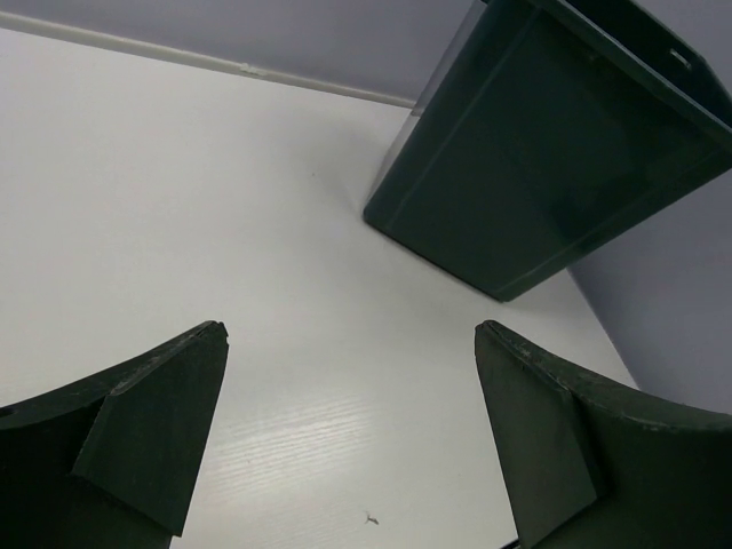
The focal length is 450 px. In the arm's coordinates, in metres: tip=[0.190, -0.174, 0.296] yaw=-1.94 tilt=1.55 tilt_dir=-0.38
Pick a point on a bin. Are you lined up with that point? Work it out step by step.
Bin: at (573, 119)
Going straight down, the gripper lands at: (201, 500)
Error right in the image ≈ 0.232 m
Error up in the image ≈ 0.302 m
Image right, in the arm's axes = (cos(yaw), sin(yaw)) = (cos(-1.94), sin(-1.94)) = (-0.361, -0.933)
Image up, in the arm's axes = (-sin(yaw), cos(yaw)) = (0.933, -0.361)
Move = error right × image right + error up × image up = 0.232 × (-0.361, -0.933) + 0.302 × (0.933, -0.361) = (0.198, -0.325) m
New position = tip + move = (0.190, -0.174) + (0.198, -0.325) = (0.388, -0.499) m
Length of the move = √(0.198² + (-0.325)²) = 0.381 m
Lined up (within 0.02 m)? 0.381 ≥ 0.02, so no
